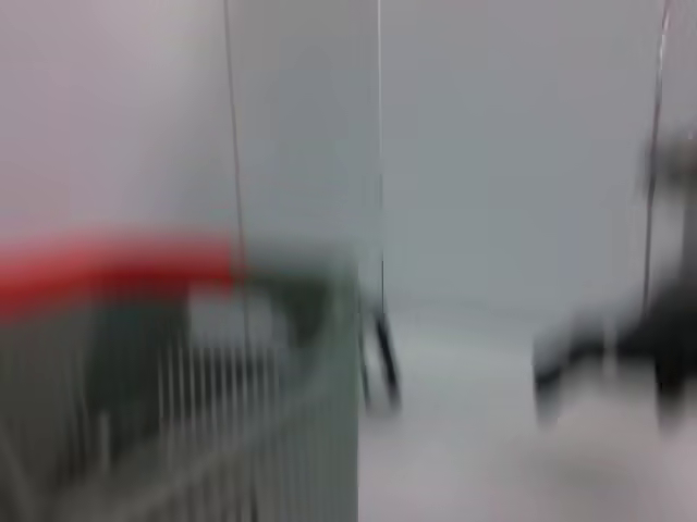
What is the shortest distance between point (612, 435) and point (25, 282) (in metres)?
0.474

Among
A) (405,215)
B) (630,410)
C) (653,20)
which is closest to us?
(630,410)

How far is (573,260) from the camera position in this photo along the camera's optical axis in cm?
94.9

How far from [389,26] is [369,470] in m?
0.709

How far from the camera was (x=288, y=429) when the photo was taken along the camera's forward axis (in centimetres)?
34.6

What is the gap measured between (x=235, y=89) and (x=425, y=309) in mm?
378

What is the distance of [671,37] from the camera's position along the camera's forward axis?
2.755ft

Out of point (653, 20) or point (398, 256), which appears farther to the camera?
point (398, 256)

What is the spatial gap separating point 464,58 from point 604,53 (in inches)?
7.39

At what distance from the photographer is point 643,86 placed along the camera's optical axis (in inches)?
34.11

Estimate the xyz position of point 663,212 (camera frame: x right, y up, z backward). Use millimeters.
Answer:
(427, 70, -886)

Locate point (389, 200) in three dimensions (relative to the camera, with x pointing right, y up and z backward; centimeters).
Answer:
(7.7, 10.4, -105.5)

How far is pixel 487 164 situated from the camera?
976mm

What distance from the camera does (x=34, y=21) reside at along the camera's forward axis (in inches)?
19.48

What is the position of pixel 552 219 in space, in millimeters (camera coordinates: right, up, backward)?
(302, 67, -951)

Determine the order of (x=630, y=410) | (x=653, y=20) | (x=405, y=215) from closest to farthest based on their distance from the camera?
(x=630, y=410), (x=653, y=20), (x=405, y=215)

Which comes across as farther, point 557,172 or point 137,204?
point 557,172

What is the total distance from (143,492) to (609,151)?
81.4 centimetres

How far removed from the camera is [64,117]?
526 millimetres

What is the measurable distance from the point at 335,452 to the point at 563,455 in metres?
0.217

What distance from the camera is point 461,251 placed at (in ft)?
3.347

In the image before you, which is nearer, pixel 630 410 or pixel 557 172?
pixel 630 410

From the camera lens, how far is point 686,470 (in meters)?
0.497
